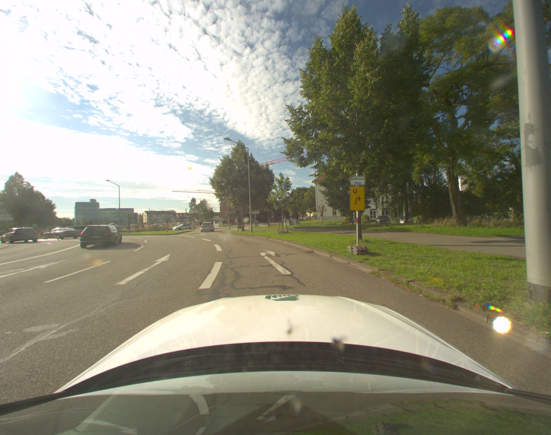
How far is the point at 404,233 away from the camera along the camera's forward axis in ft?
46.2

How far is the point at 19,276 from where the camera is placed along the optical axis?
619cm

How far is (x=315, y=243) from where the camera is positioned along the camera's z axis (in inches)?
426

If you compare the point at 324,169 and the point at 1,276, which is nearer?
the point at 1,276

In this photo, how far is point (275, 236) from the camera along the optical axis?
54.3 ft

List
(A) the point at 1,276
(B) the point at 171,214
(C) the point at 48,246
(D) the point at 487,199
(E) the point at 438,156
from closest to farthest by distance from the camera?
(A) the point at 1,276
(E) the point at 438,156
(C) the point at 48,246
(D) the point at 487,199
(B) the point at 171,214

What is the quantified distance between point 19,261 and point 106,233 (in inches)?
170

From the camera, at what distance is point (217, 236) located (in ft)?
66.1

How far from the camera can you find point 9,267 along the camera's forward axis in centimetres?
767

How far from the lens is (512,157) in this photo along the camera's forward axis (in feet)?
53.2

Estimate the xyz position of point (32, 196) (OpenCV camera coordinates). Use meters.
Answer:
(-56.72, -4.57, 47.31)

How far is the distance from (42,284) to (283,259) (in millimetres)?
6607

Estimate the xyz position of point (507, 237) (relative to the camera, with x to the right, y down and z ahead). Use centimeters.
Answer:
(1129, 102, 1019)

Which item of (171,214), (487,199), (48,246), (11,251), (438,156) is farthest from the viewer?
(171,214)

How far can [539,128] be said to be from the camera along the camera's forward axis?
9.47ft

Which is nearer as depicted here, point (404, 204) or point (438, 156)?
point (438, 156)

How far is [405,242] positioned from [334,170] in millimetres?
5114

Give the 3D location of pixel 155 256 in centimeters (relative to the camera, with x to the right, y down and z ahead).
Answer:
(-564, 179, 937)

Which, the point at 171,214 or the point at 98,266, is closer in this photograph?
the point at 98,266

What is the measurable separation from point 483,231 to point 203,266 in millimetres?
14977

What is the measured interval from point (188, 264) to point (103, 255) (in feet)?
19.4

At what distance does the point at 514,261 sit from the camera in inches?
218

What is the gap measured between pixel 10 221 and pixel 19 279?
55875mm
